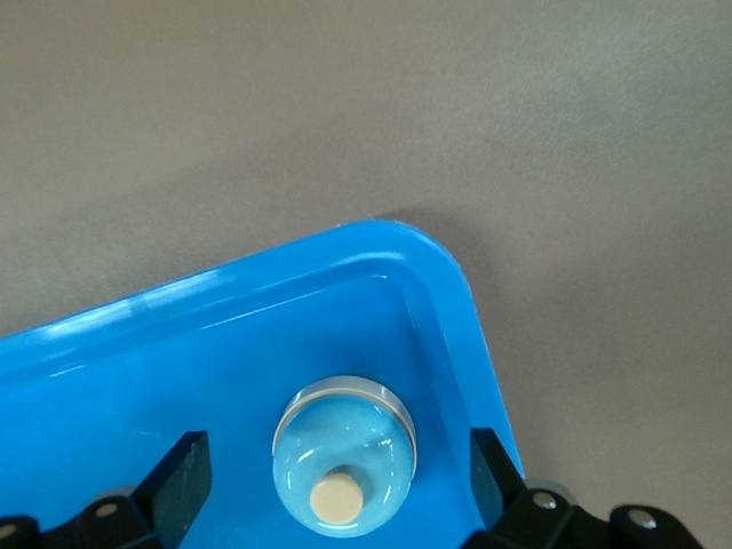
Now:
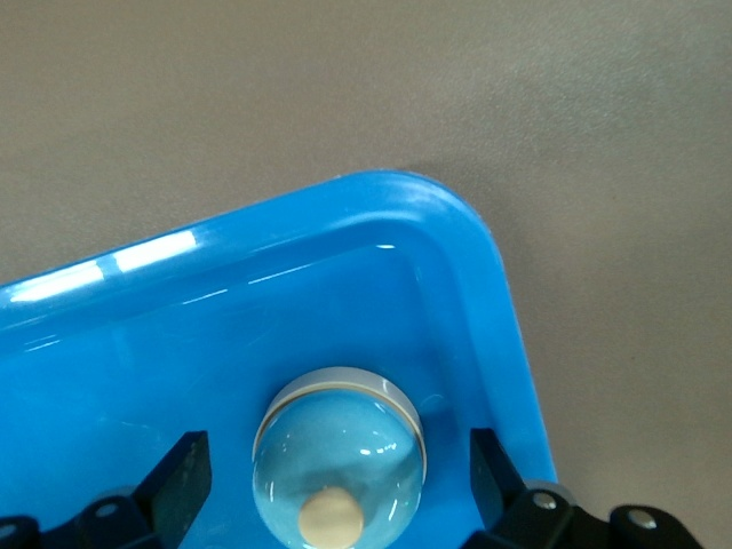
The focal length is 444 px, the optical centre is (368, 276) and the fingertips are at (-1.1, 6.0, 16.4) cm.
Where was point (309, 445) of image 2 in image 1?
[319, 441]
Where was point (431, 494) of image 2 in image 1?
[423, 483]
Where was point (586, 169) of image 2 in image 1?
[544, 210]
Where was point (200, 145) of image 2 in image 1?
[222, 197]
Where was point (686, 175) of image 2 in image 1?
[628, 213]
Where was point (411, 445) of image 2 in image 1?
[403, 440]
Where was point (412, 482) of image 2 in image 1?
[404, 470]
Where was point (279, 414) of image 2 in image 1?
[293, 416]
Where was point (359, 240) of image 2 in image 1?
[357, 273]
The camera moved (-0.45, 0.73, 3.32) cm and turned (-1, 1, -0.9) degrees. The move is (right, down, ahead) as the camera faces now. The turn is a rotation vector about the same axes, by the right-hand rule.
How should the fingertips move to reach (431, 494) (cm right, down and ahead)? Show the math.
In image 1: (423, 483)
Lens distortion: small
With the camera's turn undone = (423, 483) rotated by (1, -1, 0.9) degrees = (412, 474)
Parallax in y = 474 - 494 = -20 px
Pixels from centre = 474 - 276 = 198 px
Depth = (focal length × move down - pixels from centre × move ahead) / parallax = (444 × 0.73 - 198 × 3.32) / (-20) = (324.12 - 657.36) / (-20) = -333.24 / (-20) = 16.7 cm
Right of the camera = (x - centre x) × depth / focal length = (431 - 368) × 16.7 / 444 = 2.4 cm
Down from the camera = (y - centre y) × depth / focal length = (494 - 276) × 16.7 / 444 = 8.2 cm
Offset = (right, down, depth) - fingertips = (2.4, 8.2, 16.7) - (-1.1, 6.0, 16.4) = (3.5, 2.2, 0.3) cm
If I closed now, would that point be between the fingertips? no
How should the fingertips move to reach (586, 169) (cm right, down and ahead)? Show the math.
In image 1: (544, 210)
Lens distortion: small
With the camera's turn undone = (544, 210) rotated by (1, -1, 0.9) degrees = (537, 205)
Parallax in x = 537 - 586 = -49 px
Pixels from centre = 537 - 368 = 169 px
Depth = (focal length × move right - pixels from centre × move ahead) / parallax = (444 × (-0.45) - 169 × 3.32) / (-49) = (-199.8 - 561.08) / (-49) = -760.88 / (-49) = 15.5 cm
Right of the camera = (x - centre x) × depth / focal length = (586 - 368) × 15.5 / 444 = 7.6 cm
Down from the camera = (y - centre y) × depth / focal length = (169 - 276) × 15.5 / 444 = -3.7 cm
Offset = (right, down, depth) - fingertips = (7.6, -3.7, 15.5) - (-1.1, 6.0, 16.4) = (8.7, -9.7, -0.9) cm
If I closed now, would that point be between the fingertips? no
